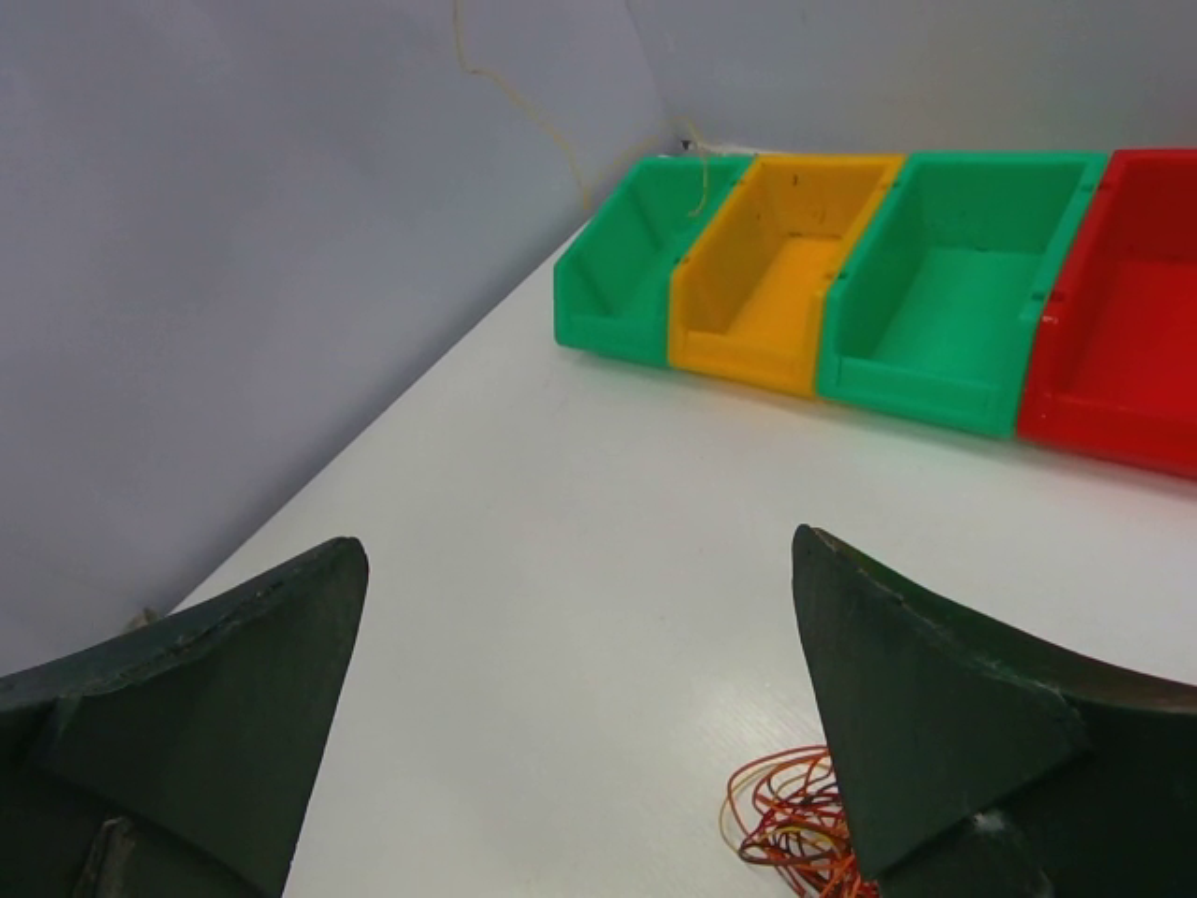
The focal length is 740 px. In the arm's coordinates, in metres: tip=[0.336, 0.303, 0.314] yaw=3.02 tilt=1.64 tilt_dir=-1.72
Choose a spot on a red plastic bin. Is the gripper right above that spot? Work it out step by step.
Red plastic bin: pixel (1111, 378)
Going straight down, the gripper lands at: (841, 893)
Error right in the picture ~ 0.216 m
Error up in the picture ~ 0.240 m
Picture right, in the arm's axes = (cos(yaw), sin(yaw)) = (cos(3.02), sin(3.02)) = (-0.993, 0.121)
Picture up, in the arm's axes = (-sin(yaw), cos(yaw)) = (-0.121, -0.993)
Move = error right * picture right + error up * picture up = 0.216 * (-0.993, 0.121) + 0.240 * (-0.121, -0.993) = (-0.244, -0.212) m
Target = tip + move = (0.336, 0.303) + (-0.244, -0.212) = (0.092, 0.091) m
Length of the move = sqrt((-0.244)**2 + (-0.212)**2) = 0.323 m
Lined up (within 0.02 m)? 0.323 >= 0.02, so no
